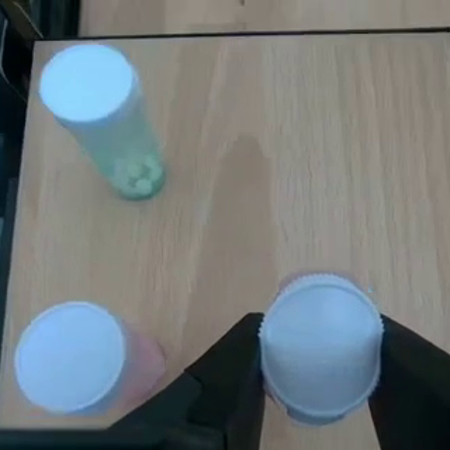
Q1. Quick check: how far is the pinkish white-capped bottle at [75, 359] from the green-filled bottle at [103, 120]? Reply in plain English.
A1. The pinkish white-capped bottle at [75, 359] and the green-filled bottle at [103, 120] sit about 2.6 inches from each other.

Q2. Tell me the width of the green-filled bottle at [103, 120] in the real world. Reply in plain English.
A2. The breadth of the green-filled bottle at [103, 120] is about 1.0 inches.

